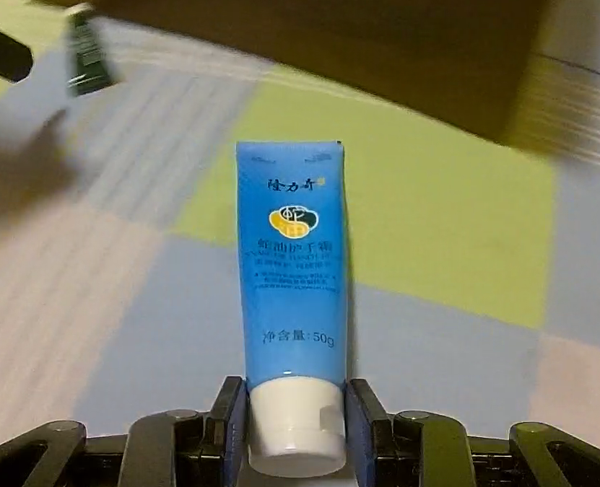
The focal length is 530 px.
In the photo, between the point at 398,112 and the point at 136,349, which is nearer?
the point at 136,349

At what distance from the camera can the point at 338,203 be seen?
16.3 centimetres

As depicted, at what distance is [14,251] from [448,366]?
0.573ft

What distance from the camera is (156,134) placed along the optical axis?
237 millimetres

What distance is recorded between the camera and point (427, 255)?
0.198m

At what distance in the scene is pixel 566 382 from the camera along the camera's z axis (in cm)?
16.7

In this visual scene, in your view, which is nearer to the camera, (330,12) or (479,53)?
(479,53)

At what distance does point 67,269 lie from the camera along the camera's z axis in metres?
0.197

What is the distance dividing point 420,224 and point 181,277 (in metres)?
0.093

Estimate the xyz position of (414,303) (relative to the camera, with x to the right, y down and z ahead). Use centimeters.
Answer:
(4.0, 2.1, 18.7)

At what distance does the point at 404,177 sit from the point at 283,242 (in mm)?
87

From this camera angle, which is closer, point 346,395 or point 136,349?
point 346,395

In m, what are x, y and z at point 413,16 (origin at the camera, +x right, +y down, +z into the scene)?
(0.046, -0.092, 0.202)

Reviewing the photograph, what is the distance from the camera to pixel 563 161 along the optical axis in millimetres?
225

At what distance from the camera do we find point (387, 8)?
20.5cm

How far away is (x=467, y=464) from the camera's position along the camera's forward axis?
0.076 meters

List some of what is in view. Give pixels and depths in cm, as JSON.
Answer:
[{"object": "checked tabletop", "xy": [442, 211], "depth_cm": 21.0}, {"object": "blue tube", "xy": [294, 262], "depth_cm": 15.0}]

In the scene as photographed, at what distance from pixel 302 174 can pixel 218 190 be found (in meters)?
0.061
